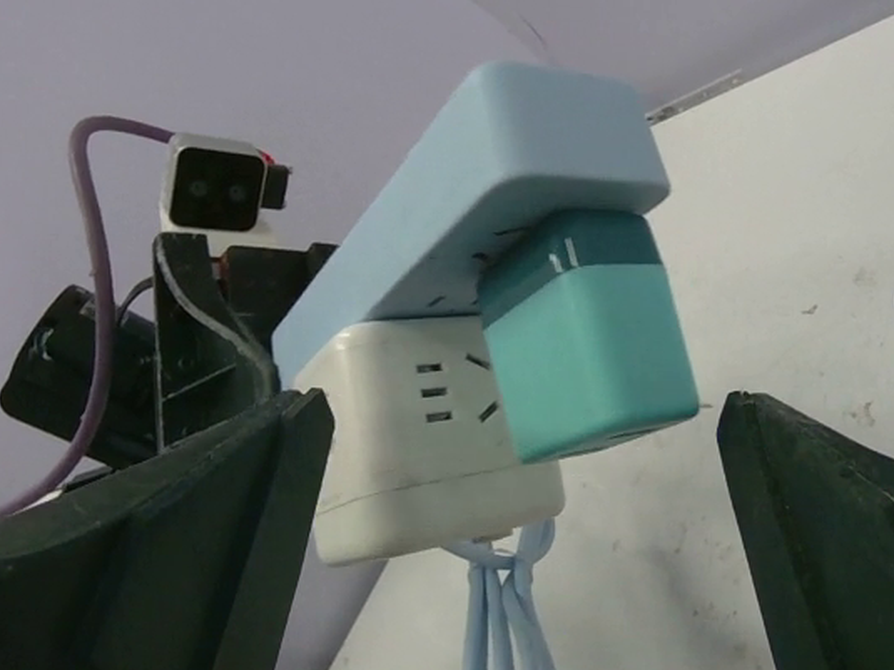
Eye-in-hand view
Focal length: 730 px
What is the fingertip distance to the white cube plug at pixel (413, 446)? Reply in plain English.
The white cube plug at pixel (413, 446) lies roughly 4.0 cm from the fingertips.
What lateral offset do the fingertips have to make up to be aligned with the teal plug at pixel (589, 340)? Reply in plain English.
Measured left/right from the fingertips, the teal plug at pixel (589, 340) sits 1.2 cm right.
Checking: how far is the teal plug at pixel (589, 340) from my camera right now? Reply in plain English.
From the look of it, the teal plug at pixel (589, 340) is 12.7 cm from the camera.
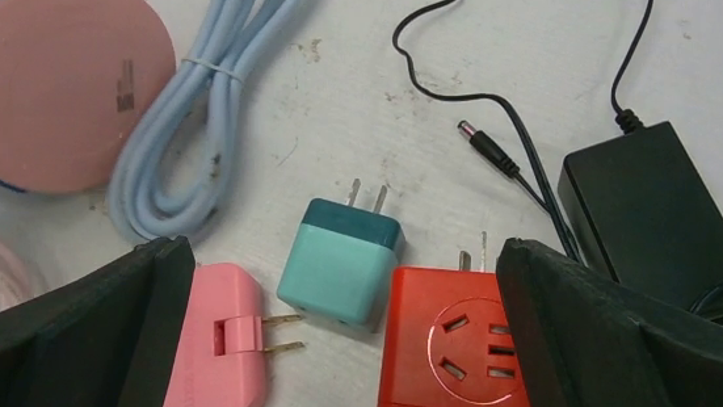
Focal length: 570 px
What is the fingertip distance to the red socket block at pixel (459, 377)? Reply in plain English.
The red socket block at pixel (459, 377) lies roughly 5.7 cm from the fingertips.
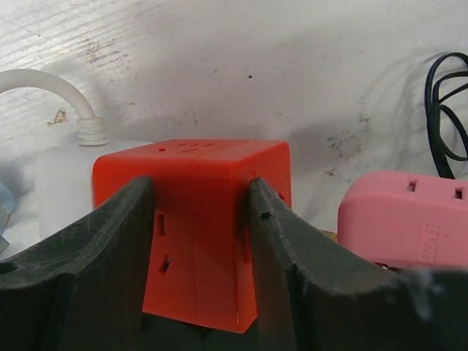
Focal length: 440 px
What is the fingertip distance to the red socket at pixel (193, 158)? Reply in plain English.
The red socket at pixel (193, 158) lies roughly 1.0 cm from the fingertips.
